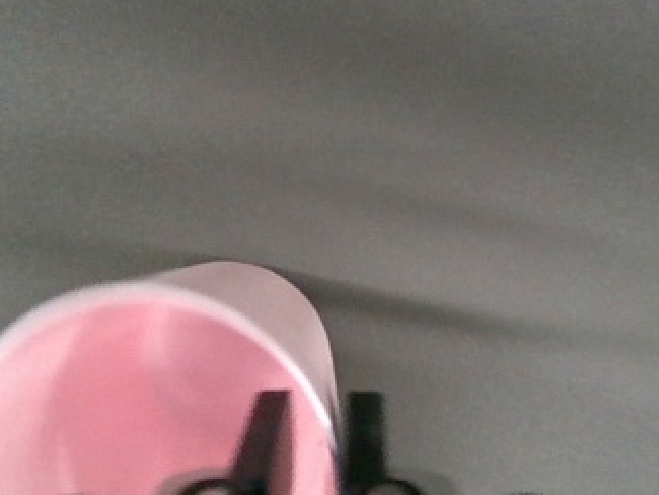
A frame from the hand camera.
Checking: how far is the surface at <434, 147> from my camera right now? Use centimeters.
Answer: Estimated at 22.1 cm.
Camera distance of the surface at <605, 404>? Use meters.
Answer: That's 0.234 m.
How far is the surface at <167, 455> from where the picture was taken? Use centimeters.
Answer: The camera is 21.5 cm from the surface at <167, 455>.
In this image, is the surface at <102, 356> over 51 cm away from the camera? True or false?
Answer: false
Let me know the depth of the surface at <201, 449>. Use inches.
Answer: 8.8 in from the camera.
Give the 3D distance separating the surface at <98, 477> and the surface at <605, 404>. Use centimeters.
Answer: I get 14.3 cm.
